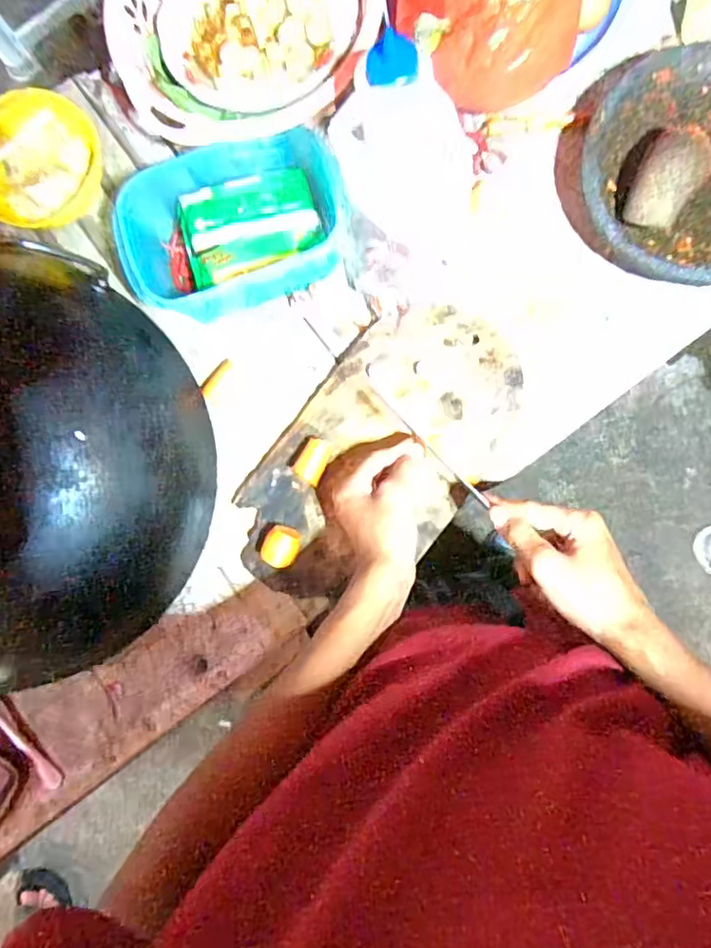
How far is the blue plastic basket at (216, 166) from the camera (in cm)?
56.6
